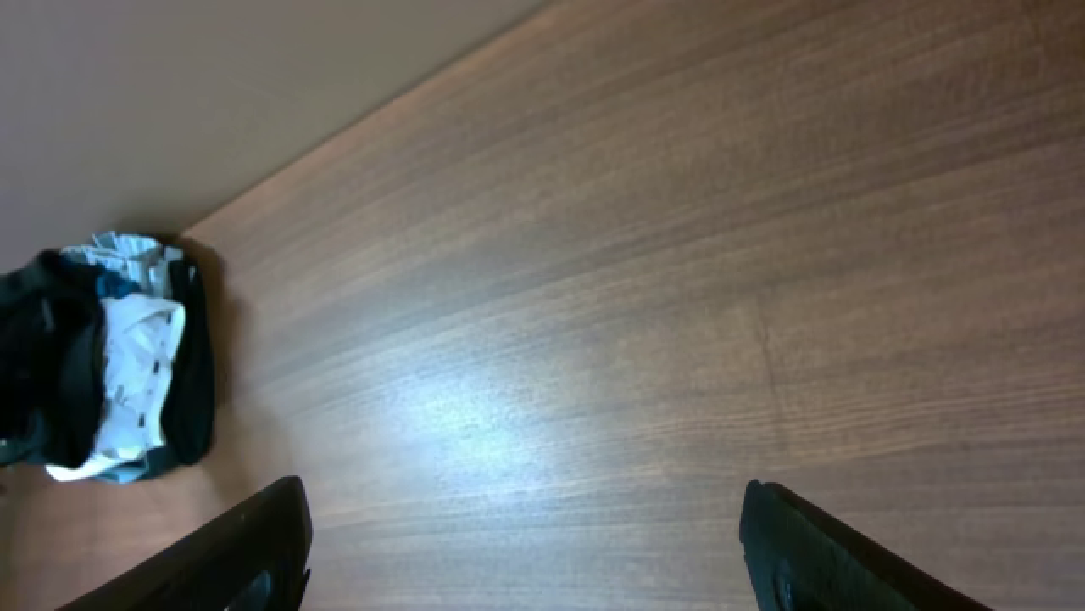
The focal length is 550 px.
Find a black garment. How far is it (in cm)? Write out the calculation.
Pixel: (51, 311)
Edge pixels: (51, 252), (51, 462)
Size in pixels = 462 - 252 = 210 px
True size: about 21.2 cm
Distance from the camera = focal length * true size / size in pixels = 550 * 21.2 / 210 = 55.5 cm
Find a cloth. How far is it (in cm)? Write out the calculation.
Pixel: (144, 319)
Edge pixels: (100, 472), (157, 300)
Size in pixels = sqrt((157 - 100)^2 + (472 - 300)^2) = 181 px
True size: about 18.6 cm
Distance from the camera = focal length * true size / size in pixels = 550 * 18.6 / 181 = 56.5 cm
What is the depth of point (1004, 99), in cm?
29.1
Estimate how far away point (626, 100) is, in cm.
40.6
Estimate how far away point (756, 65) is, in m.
0.36
